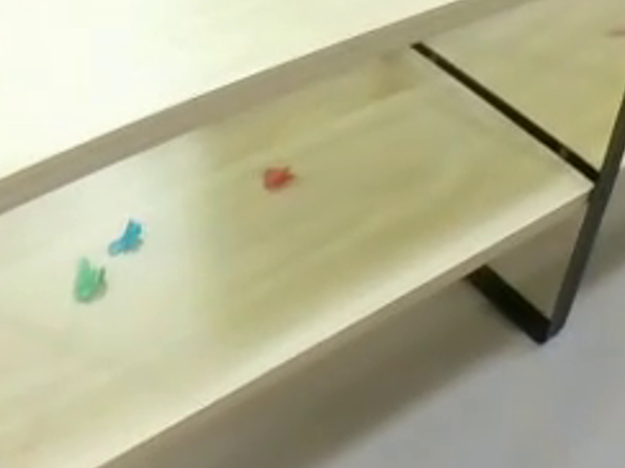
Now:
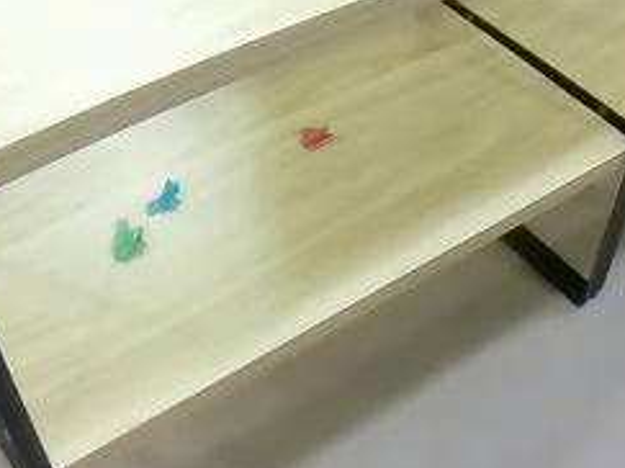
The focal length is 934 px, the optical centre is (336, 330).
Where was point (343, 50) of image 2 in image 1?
[307, 90]
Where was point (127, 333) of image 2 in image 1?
[88, 373]
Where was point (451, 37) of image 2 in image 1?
[414, 78]
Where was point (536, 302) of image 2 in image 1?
[498, 340]
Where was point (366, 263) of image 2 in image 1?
[327, 305]
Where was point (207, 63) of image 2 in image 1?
[167, 111]
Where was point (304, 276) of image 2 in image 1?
[265, 318]
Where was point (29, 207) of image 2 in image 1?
out of view
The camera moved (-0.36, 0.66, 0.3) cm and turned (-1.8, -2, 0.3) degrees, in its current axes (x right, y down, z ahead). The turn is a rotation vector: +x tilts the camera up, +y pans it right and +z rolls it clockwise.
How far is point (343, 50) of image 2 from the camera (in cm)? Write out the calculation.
Same point in image 1: (307, 90)
Lens distortion: too large to triangulate
Depth by eye ≈ 60.6 cm
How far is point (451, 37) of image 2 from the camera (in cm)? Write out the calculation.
Same point in image 1: (414, 78)
Lens distortion: too large to triangulate
Depth by eye ≈ 61.9 cm
